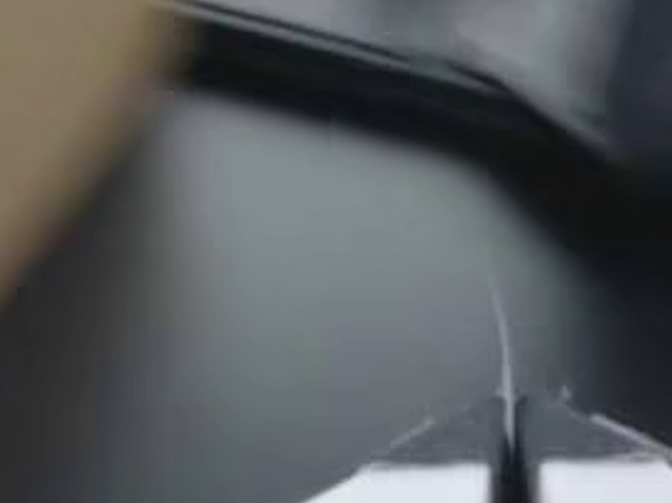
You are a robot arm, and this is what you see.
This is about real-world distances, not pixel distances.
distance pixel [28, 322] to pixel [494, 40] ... 22.3 centimeters.
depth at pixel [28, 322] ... 49.8 centimeters.
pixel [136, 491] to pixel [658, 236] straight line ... 22.4 centimeters.
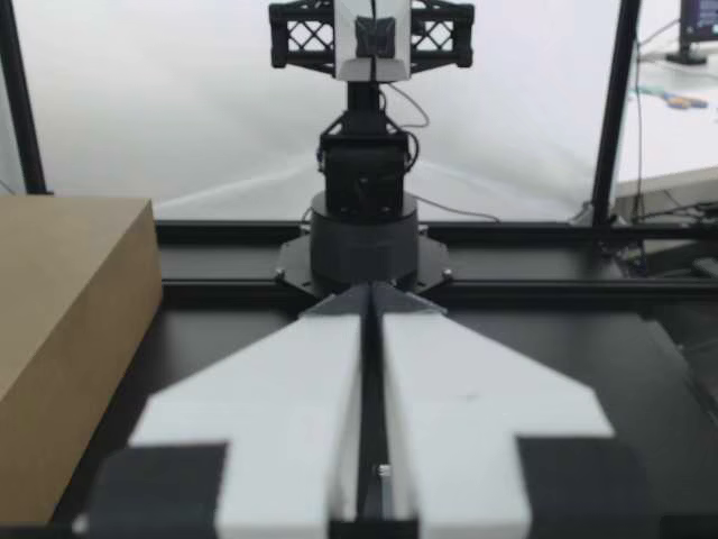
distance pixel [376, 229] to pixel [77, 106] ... 44.3 centimeters.
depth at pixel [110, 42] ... 87.1 centimeters.
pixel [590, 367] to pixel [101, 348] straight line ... 44.2 centimeters.
